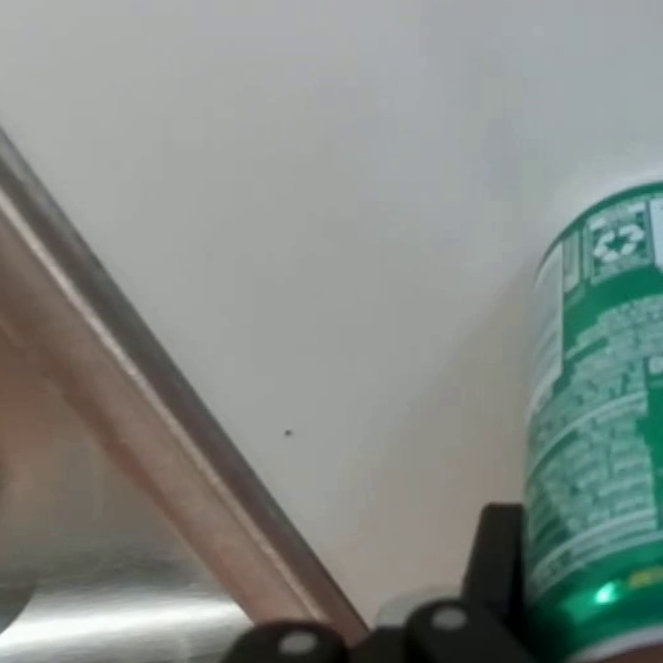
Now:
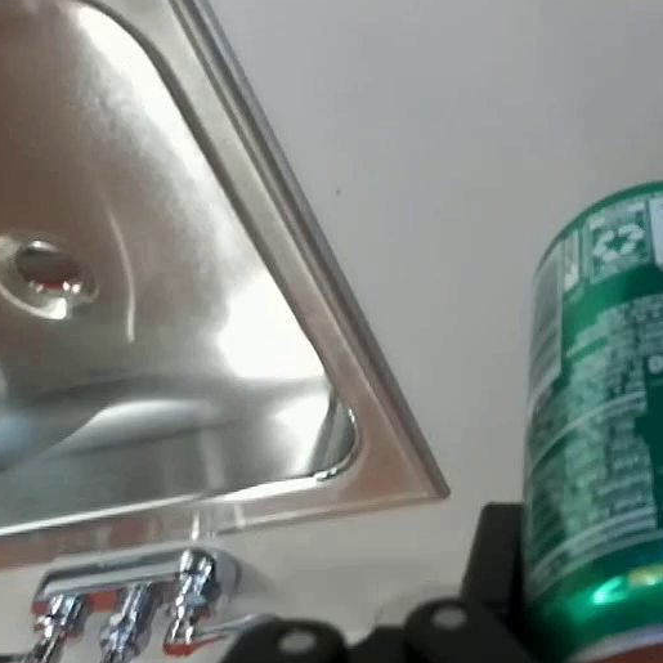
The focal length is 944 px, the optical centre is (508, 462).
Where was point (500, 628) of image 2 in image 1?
on the gripper
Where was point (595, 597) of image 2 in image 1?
moved
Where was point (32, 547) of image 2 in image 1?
out of view
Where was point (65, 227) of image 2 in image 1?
out of view
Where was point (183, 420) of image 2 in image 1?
[116, 650]
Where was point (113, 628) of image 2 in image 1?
out of view
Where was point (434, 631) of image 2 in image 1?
on the gripper
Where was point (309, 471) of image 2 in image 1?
out of view
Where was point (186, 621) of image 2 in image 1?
out of view
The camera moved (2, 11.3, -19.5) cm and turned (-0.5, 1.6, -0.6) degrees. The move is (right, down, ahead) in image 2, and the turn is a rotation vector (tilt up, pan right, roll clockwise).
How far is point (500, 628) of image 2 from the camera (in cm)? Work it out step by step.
Same point in image 1: it moves with the camera, so can't triangulate
Depth ≈ 12.1 cm
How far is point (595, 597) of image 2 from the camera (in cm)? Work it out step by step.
Same point in image 1: it moved, so can't triangulate
Depth ≈ 12.0 cm
